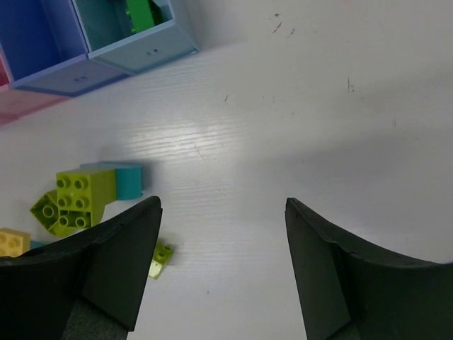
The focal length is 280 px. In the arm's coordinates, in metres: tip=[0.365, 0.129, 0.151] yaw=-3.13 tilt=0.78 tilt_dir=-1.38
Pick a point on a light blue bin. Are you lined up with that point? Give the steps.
Light blue bin: pixel (122, 49)
Spot straight below the gripper: (250, 172)
Offset right in the picture ≈ -0.094 m
Offset up in the picture ≈ 0.103 m
Picture right, in the arm's axes = (cos(yaw), sin(yaw)) = (cos(-3.13), sin(-3.13)) = (-1.000, -0.012)
Picture up, in the arm's axes = (-sin(yaw), cos(yaw)) = (0.012, -1.000)
Move = offset right × picture right + offset up × picture up = -0.094 × (-1.000, -0.012) + 0.103 × (0.012, -1.000) = (0.095, -0.102) m
Target = tip + move = (0.365, 0.129) + (0.095, -0.102) = (0.460, 0.027) m
Length of the move = √(0.095² + (-0.102)²) = 0.139 m
Lined up (within 0.02 m)? 0.139 ≥ 0.02, so no
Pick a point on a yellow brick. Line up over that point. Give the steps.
Yellow brick: pixel (15, 242)
Spot straight below the gripper: (250, 172)
Offset right in the picture ≈ -0.230 m
Offset up in the picture ≈ -0.070 m
Picture right, in the arm's axes = (cos(yaw), sin(yaw)) = (cos(-3.13), sin(-3.13)) = (-1.000, -0.012)
Picture up, in the arm's axes = (-sin(yaw), cos(yaw)) = (0.012, -1.000)
Move = offset right × picture right + offset up × picture up = -0.230 × (-1.000, -0.012) + (-0.070) × (0.012, -1.000) = (0.229, 0.073) m
Target = tip + move = (0.365, 0.129) + (0.229, 0.073) = (0.594, 0.202) m
Length of the move = √(0.229² + 0.073²) = 0.240 m
Already lined up (within 0.02 m)? 0.240 ≥ 0.02, so no
